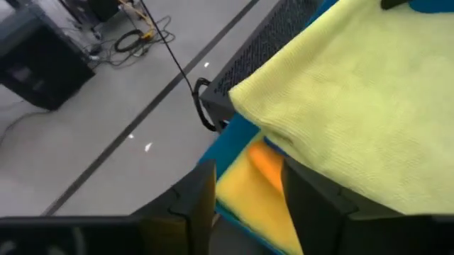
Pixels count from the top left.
gripper advance to level with the cloth near (x=345, y=99) ... 5 cm
gripper lateral delta to the cloth near (x=345, y=99) ... right 7 cm
